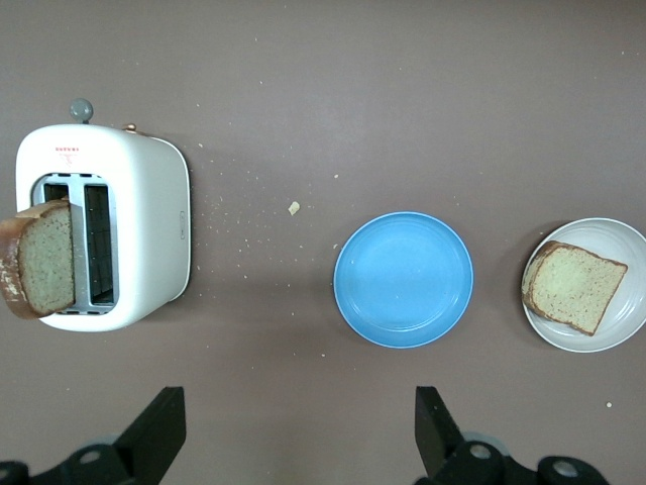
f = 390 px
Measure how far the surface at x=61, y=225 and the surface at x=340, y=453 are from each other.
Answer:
approx. 51 centimetres
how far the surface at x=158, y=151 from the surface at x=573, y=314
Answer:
approx. 60 centimetres
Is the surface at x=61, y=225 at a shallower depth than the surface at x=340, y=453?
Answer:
yes
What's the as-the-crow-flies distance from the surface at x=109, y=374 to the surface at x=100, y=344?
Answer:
approx. 5 centimetres
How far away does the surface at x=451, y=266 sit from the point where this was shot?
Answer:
approx. 56 centimetres
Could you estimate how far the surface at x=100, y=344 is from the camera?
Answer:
approx. 59 centimetres
